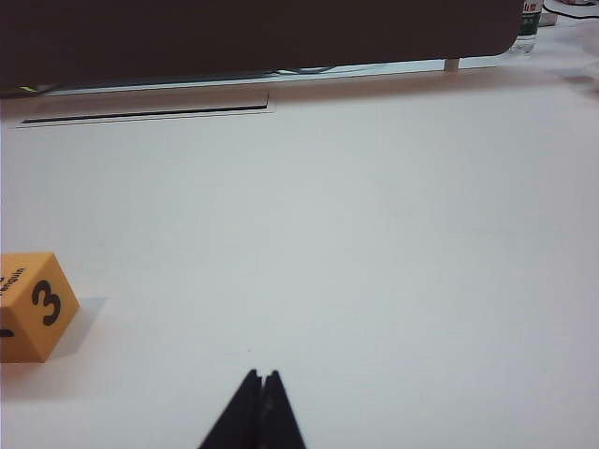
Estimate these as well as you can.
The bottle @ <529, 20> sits 776 millimetres from the camera.
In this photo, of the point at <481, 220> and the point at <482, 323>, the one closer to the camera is the point at <482, 323>.
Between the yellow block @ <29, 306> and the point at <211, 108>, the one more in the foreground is the yellow block @ <29, 306>.
